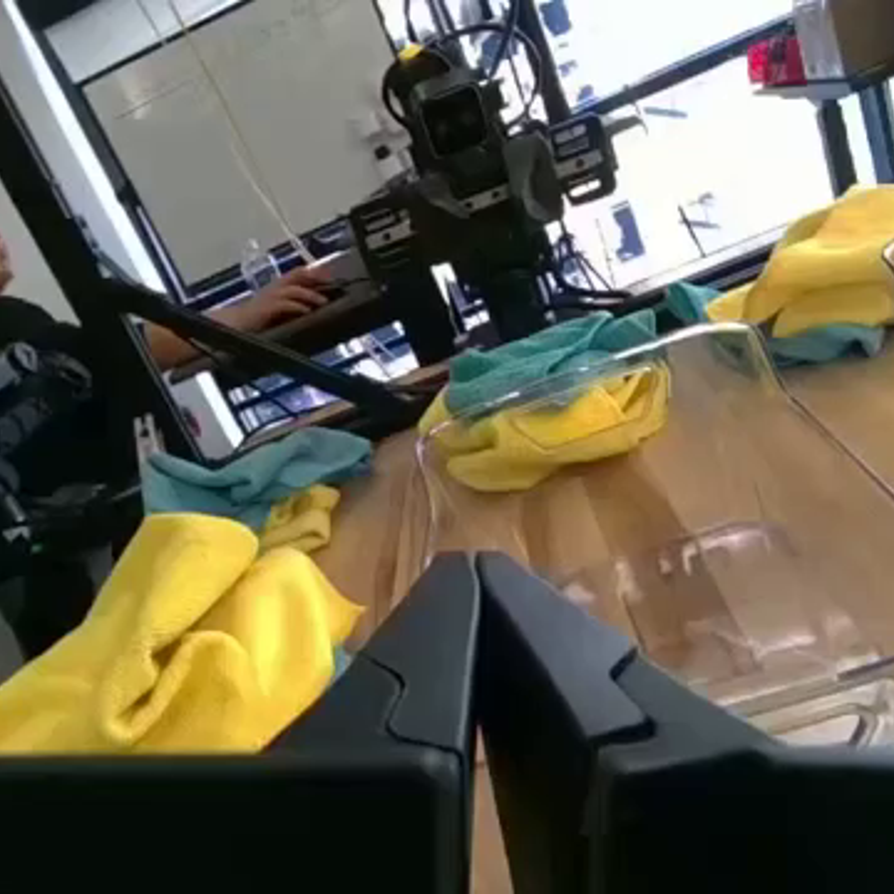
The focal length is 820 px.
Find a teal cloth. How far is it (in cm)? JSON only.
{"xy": [316, 458], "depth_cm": 67.3}
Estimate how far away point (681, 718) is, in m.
0.063
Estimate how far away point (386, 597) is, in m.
0.514
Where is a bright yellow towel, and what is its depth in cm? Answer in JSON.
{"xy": [823, 286], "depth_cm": 53.1}
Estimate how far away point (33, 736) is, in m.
0.358
